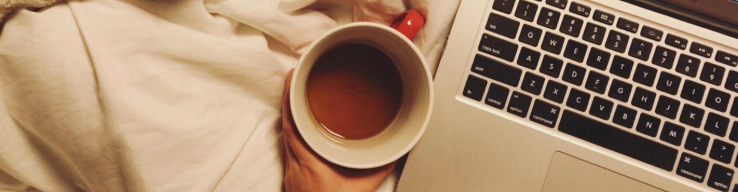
Input: In the real world, how long is the black keyboard key at (618, 139)? Round it.
Output: 8 cm.
Input: In the actual world, the black keyboard key at (618, 139) is how far from the white ceramic mug at (404, 116)? Round it.
Output: 14 cm.
Input: What's the white ceramic mug at (404, 116)'s width? Round it.
Output: 10 cm.
Input: Quick one: is the mug rim at (409, 144) under 5.6 cm wide?
Output: No.
